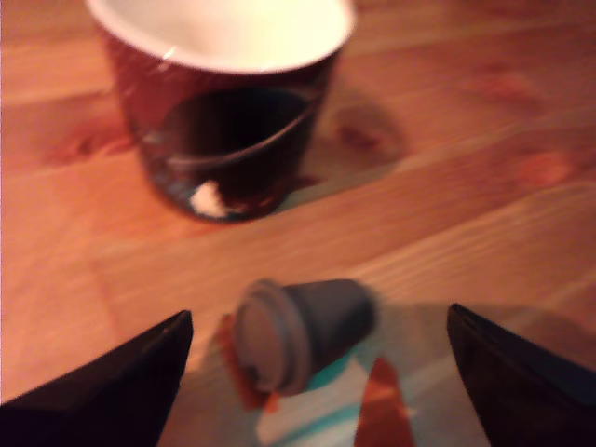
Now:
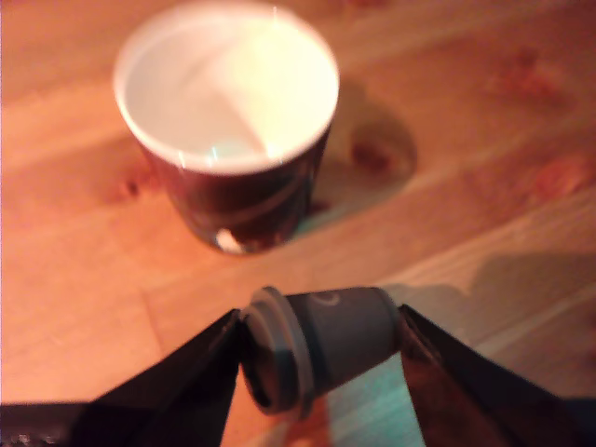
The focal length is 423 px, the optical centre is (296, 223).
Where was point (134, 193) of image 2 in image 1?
[87, 153]
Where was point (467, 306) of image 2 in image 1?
[475, 286]
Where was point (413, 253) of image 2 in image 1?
[412, 231]
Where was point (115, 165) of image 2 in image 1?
[65, 123]
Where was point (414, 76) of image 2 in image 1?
[395, 71]
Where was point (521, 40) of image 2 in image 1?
[489, 52]
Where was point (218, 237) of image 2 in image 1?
[195, 190]
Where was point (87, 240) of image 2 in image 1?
[22, 200]
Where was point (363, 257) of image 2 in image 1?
[359, 232]
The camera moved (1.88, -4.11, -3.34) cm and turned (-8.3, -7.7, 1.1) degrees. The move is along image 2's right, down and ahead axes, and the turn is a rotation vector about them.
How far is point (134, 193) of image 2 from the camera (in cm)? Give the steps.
Same point in image 1: (87, 153)
Lens distortion: small
Without the rotation = (87, 153) rotated by (8.3, 7.7, -1.1) degrees = (146, 97)
Parallax in y = 97 - 193 = -96 px
Pixels from centre = 97 - 223 = -126 px
Depth = (focal length * move down - pixels from centre * move ahead) / parallax = (423 * (-4.11) - (-126) * (-3.34)) / (-96) = (-1738.53 - 420.84) / (-96) = -2159.37 / (-96) = 22.5 cm
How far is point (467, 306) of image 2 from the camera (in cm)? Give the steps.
Same point in image 1: (475, 286)
Lens distortion: small
Without the rotation = (475, 286) rotated by (8.3, 7.7, -1.1) degrees = (545, 222)
Parallax in y = 222 - 306 = -84 px
Pixels from centre = 222 - 223 = -1 px
Depth = (focal length * move down - pixels from centre * move ahead) / parallax = (423 * (-4.11) - (-1) * (-3.34)) / (-84) = (-1738.53 - 3.34) / (-84) = -1741.87 / (-84) = 20.7 cm
